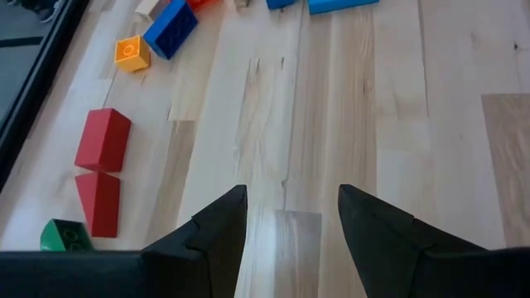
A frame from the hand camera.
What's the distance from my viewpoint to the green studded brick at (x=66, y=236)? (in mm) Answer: About 237 mm
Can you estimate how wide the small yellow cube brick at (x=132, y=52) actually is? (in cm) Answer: About 4.1 cm
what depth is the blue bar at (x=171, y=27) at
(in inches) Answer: About 12.1 in
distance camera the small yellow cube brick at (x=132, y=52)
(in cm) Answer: About 31.3 cm
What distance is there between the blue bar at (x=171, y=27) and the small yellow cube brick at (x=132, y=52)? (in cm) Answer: About 5.5 cm
